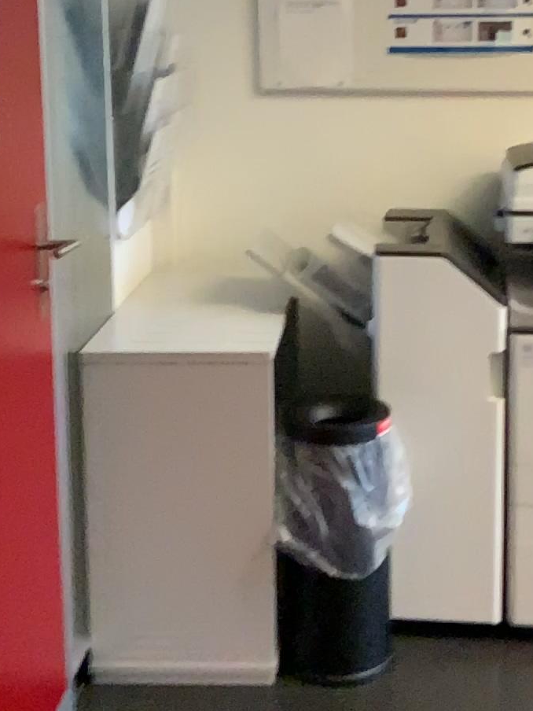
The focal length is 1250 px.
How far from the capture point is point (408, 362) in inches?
116

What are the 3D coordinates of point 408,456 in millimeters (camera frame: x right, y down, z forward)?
(337, 237, 3002)

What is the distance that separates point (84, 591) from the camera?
2942 millimetres

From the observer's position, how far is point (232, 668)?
9.65 ft

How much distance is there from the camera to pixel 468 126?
11.3 feet

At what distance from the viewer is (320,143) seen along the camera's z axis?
3.49 meters

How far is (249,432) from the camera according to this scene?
2.81m

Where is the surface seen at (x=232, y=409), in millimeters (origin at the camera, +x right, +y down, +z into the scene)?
(-74, 114, 2782)

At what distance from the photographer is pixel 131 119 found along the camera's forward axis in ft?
10.0

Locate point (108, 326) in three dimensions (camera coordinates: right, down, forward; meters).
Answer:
(-0.36, -0.07, 2.92)

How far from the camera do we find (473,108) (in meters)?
3.41

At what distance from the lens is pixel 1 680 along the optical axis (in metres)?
2.37
